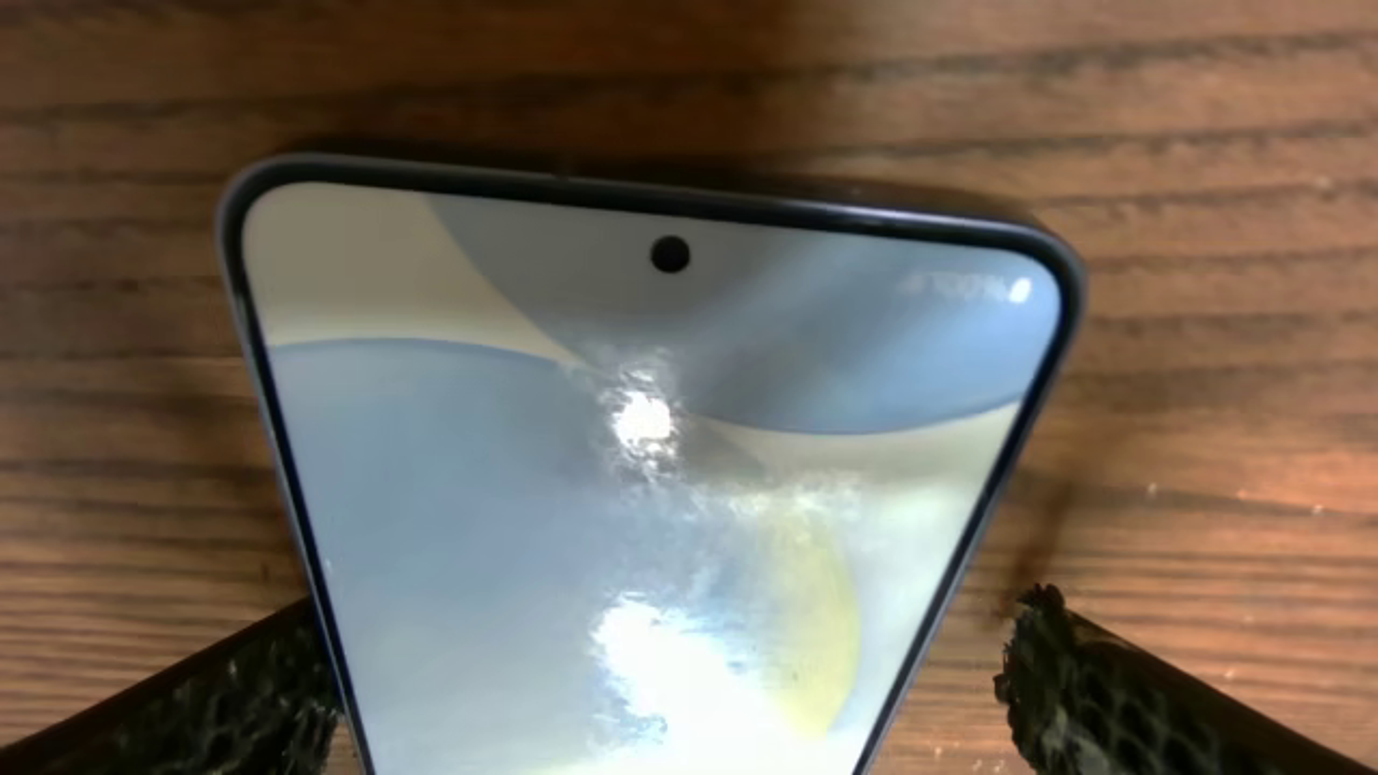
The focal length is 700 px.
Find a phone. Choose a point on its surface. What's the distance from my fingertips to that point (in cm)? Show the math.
Where the fingertips would meet: pixel (684, 636), depth ≈ 9.5 cm
Phone: pixel (653, 401), depth ≈ 7.3 cm
Forward = object depth − fingertip depth = 7.3 − 9.5 = -2.2 cm
Right of the fingertips ≈ -0.3 cm
Down from the fingertips ≈ -3.2 cm
Distance = √(forward² + right² + down²) = √((-2.2)² + (-0.3)² + (-3.2)²) = 3.9 cm
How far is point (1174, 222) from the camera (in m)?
0.068
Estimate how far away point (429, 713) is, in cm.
10.1
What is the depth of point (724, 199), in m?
0.064
